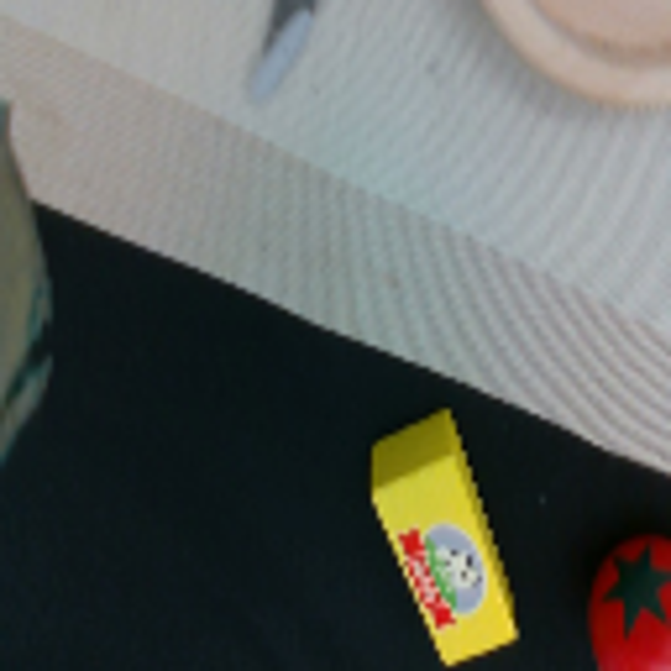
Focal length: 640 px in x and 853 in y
What's the spatial distance between the packet at (442, 537) and the tomato at (636, 589), in centimeters? Leave out the unit.

8.0

which of pixel (500, 201) and the tomato at (636, 589) does the camera see from farther away

tomato at (636, 589)

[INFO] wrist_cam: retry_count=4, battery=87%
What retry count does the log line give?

The log line gives a retry count of 4.

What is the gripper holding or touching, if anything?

Nothing that can be seen

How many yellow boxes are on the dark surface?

There is one yellow box on the dark surface.

So how far is pixel (133, 117) from pixel (23, 526), in centimeters? Leave out the unit.

16.1

how far apart pixel (500, 201) and pixel (505, 44)
Report lengths in centimeters. Leave out the unit.

4.0

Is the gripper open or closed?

Can't tell from this view

